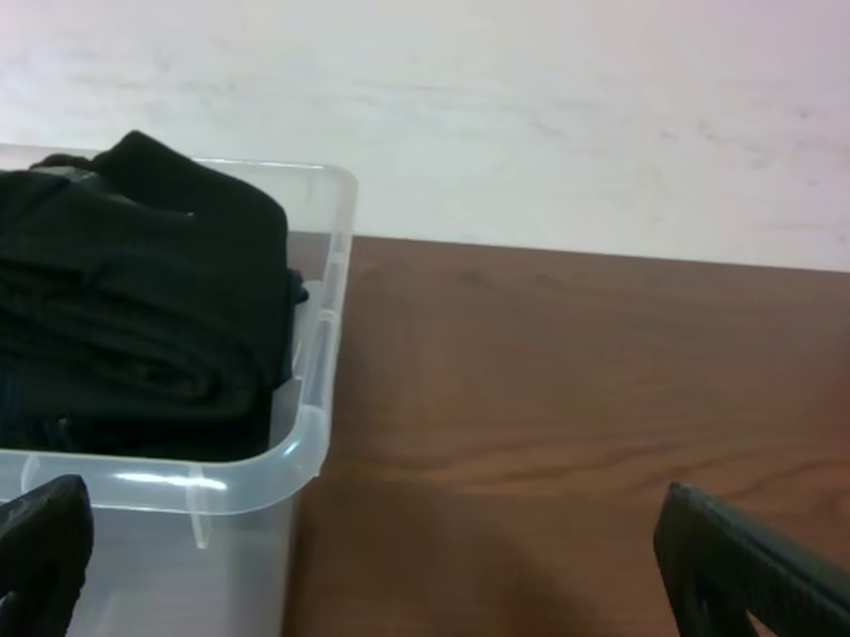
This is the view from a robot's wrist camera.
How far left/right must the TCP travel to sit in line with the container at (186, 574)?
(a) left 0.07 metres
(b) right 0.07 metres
(a)
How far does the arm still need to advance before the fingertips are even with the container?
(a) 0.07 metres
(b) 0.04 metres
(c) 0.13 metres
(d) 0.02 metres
(a)
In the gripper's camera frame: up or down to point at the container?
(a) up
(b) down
(b)
